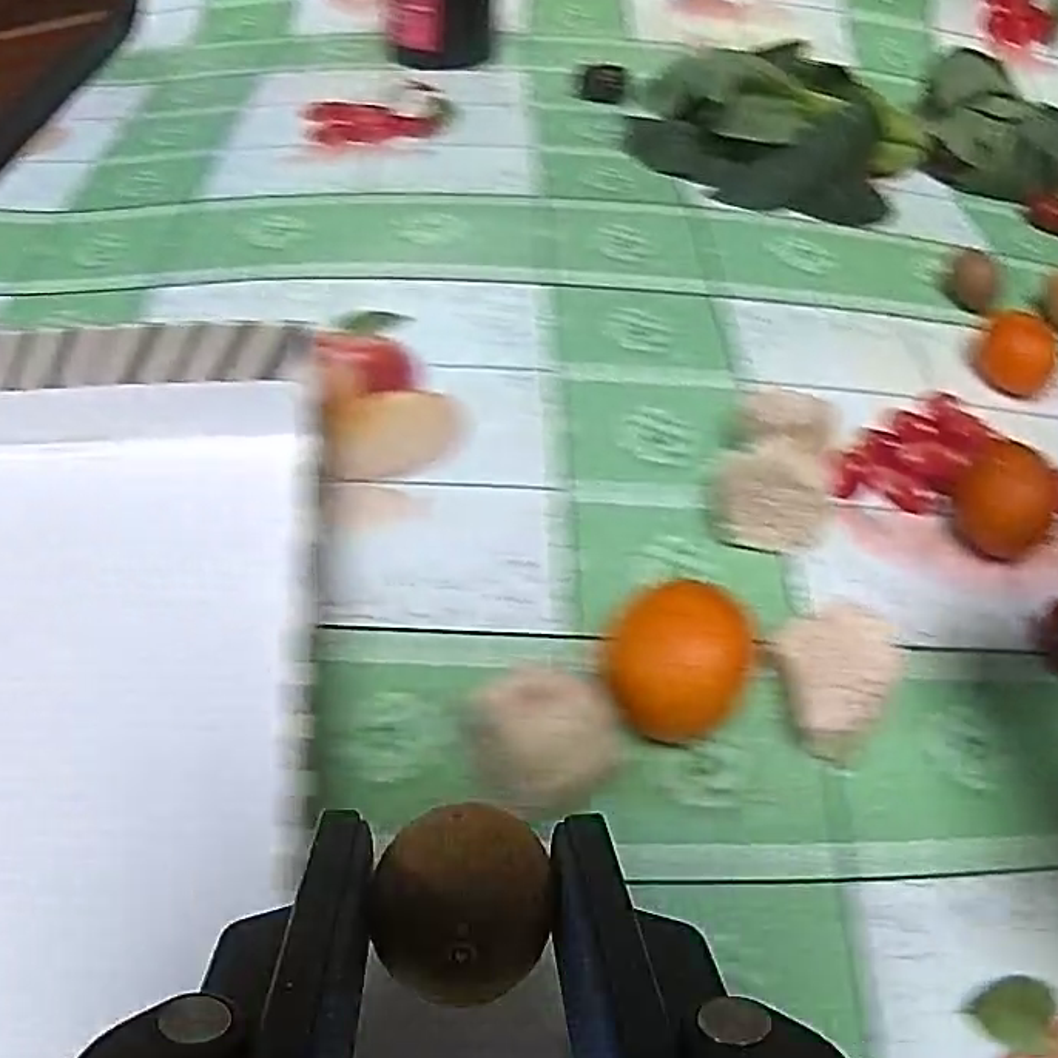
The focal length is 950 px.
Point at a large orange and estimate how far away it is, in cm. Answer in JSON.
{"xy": [677, 645], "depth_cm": 18.4}
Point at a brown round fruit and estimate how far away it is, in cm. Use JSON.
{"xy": [463, 881], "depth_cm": 10.8}
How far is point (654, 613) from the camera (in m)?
0.189
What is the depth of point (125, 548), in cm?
22.9
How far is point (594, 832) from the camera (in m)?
0.112
